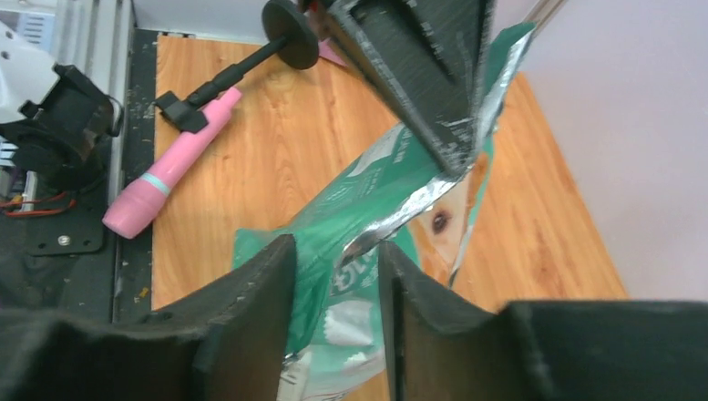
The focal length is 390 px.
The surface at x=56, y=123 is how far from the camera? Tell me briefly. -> Around 33.2 centimeters.
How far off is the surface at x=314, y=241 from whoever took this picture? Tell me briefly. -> That's 15.5 centimeters.
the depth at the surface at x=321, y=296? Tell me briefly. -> About 15.2 centimeters.
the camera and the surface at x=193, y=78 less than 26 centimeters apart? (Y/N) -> N
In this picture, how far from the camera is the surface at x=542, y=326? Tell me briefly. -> I'd say 3.3 centimeters.
